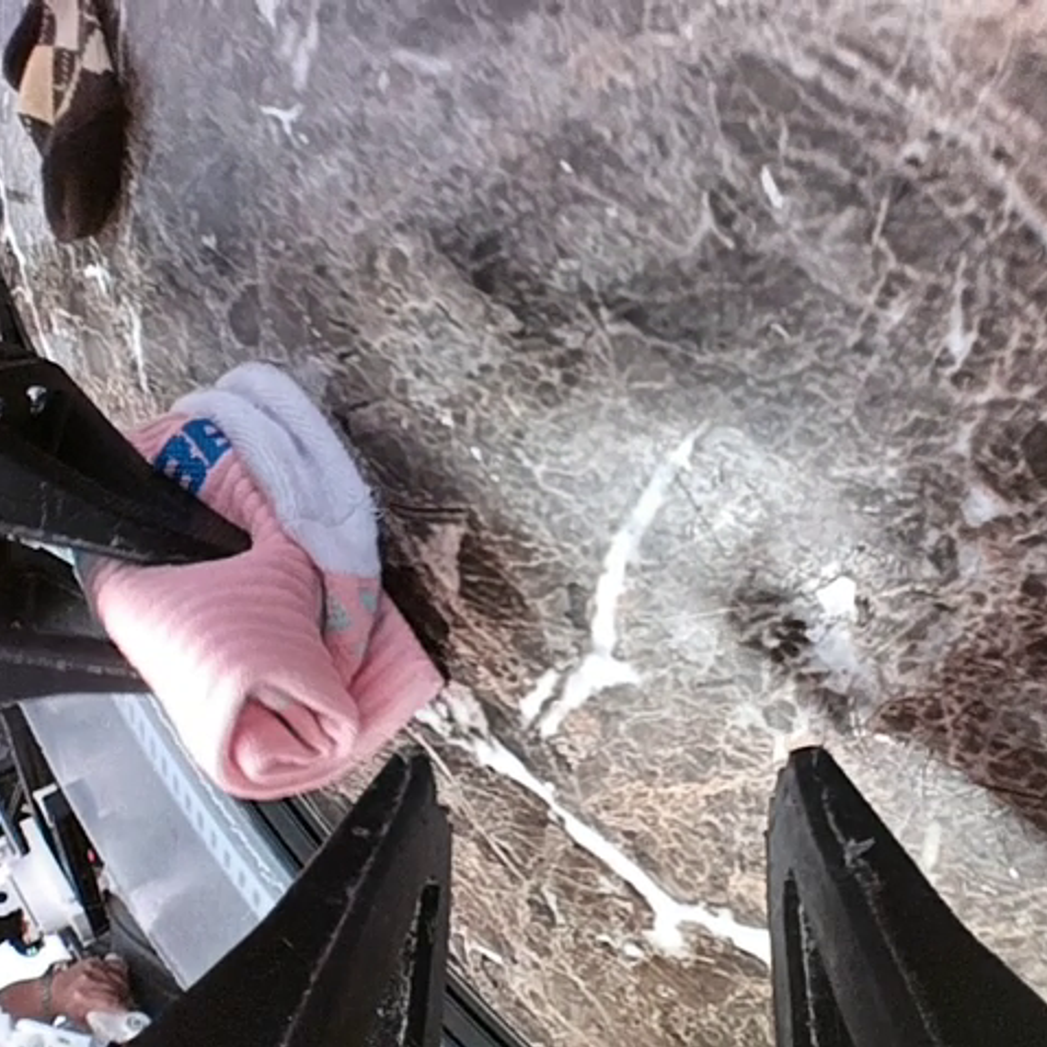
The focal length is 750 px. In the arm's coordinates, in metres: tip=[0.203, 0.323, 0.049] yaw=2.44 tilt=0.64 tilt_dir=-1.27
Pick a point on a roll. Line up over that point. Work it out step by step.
Roll: at (255, 636)
Going straight down, the gripper lands at: (755, 660)
Offset right in the picture ~ -0.077 m
Offset up in the picture ~ -0.001 m
Picture right, in the arm's axes = (cos(yaw), sin(yaw)) = (cos(2.44), sin(2.44)) = (-0.764, 0.645)
Picture up, in the arm's axes = (-sin(yaw), cos(yaw)) = (-0.645, -0.764)
Move = offset right * picture right + offset up * picture up = -0.077 * (-0.764, 0.645) + (-0.001) * (-0.645, -0.764) = (0.059, -0.049) m
Goal = tip + move = (0.203, 0.323) + (0.059, -0.049) = (0.262, 0.274) m
Length of the move = sqrt(0.059**2 + (-0.049)**2) = 0.077 m
Lined up to begin with (within 0.02 m)? 0.077 >= 0.02, so no
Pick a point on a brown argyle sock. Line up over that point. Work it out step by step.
Brown argyle sock: at (68, 110)
Going straight down, the gripper lands at: (755, 660)
Offset right in the picture ~ -0.235 m
Offset up in the picture ~ 0.140 m
Picture right, in the arm's axes = (cos(yaw), sin(yaw)) = (cos(2.44), sin(2.44)) = (-0.764, 0.645)
Picture up, in the arm's axes = (-sin(yaw), cos(yaw)) = (-0.645, -0.764)
Move = offset right * picture right + offset up * picture up = -0.235 * (-0.764, 0.645) + 0.140 * (-0.645, -0.764) = (0.089, -0.259) m
Goal = tip + move = (0.203, 0.323) + (0.089, -0.259) = (0.292, 0.064) m
Length of the move = sqrt(0.089**2 + (-0.259)**2) = 0.274 m
Lined up to begin with (within 0.02 m)? 0.274 >= 0.02, so no
